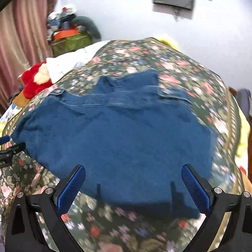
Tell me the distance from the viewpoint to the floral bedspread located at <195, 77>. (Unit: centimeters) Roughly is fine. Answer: Its depth is about 39 centimeters.
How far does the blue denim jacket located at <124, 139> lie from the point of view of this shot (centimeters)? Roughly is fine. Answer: 23 centimeters or so.
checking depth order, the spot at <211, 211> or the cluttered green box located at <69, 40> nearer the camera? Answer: It looks like the spot at <211, 211> is nearer.
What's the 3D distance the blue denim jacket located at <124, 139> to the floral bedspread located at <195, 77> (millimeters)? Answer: Roughly 392 millimeters in a straight line.
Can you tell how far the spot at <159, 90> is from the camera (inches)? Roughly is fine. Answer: Looks like 9 inches.
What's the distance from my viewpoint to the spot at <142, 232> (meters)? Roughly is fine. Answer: Its depth is about 0.13 meters.
